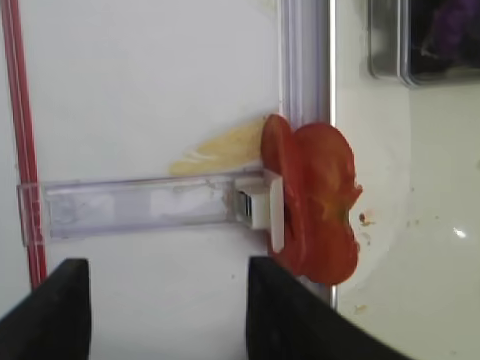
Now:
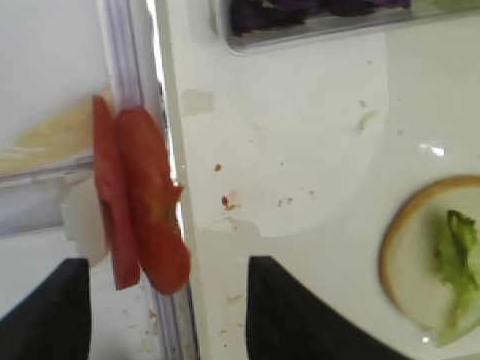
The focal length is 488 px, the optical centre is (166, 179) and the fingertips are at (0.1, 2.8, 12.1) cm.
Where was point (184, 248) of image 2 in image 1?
[356, 244]
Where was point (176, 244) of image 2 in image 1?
[348, 240]
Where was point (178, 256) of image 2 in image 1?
[350, 251]
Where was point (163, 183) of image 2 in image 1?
[341, 186]
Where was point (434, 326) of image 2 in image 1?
out of view
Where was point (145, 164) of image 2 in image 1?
[323, 169]
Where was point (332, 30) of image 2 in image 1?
[471, 79]
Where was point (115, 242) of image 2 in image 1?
[293, 234]
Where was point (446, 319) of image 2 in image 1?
out of view
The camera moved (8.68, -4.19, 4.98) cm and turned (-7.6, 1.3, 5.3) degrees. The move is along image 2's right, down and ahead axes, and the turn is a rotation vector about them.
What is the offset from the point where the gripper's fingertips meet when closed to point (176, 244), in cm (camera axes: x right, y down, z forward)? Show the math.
Match in image 1: (348, 240)
Lens distortion: small
Without the rotation = (348, 240) rotated by (7.6, -1.3, -5.3) degrees = (336, 159)
Disparity in x = 336 − 176 = 160 px
Pixels from centre = 336 − 166 = 170 px
Depth = (focal length × move right − pixels from centre × move ahead) ÷ disparity = (488 × 8.68 − 170 × 4.98) ÷ 160 = (4235.84 − 846.6) ÷ 160 = 3389.24 ÷ 160 = 21.2 cm
Right of the camera = (x − centre x) × depth ÷ focal length = (176 − 166) × 21.2 ÷ 488 = 0.4 cm
Down from the camera = (y − centre y) × depth ÷ focal length = (244 − 179) × 21.2 ÷ 488 = 2.8 cm
From the fingertips = (right, down, depth) − fingertips = (0.4, 2.8, 21.2) − (0.1, 2.8, 12.1) = (0.3, 0.0, 9.1) cm
Between the fingers? no
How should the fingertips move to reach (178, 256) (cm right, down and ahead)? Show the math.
Match in image 1: (350, 251)
Lens distortion: small
Without the rotation = (350, 251) rotated by (7.6, -1.3, -5.3) degrees = (339, 169)
Disparity in x = 339 − 178 = 161 px
Pixels from centre = 339 − 166 = 173 px
Depth = (focal length × move right − pixels from centre × move ahead) ÷ disparity = (488 × 8.68 − 173 × 4.98) ÷ 161 = (4235.84 − 861.54) ÷ 161 = 3374.3 ÷ 161 = 21.0 cm
Right of the camera = (x − centre x) × depth ÷ focal length = (178 − 166) × 21.0 ÷ 488 = 0.5 cm
Down from the camera = (y − centre y) × depth ÷ focal length = (256 − 179) × 21.0 ÷ 488 = 3.3 cm
From the fingertips = (right, down, depth) − fingertips = (0.5, 3.3, 21.0) − (0.1, 2.8, 12.1) = (0.4, 0.5, 8.9) cm
Between the fingers? no
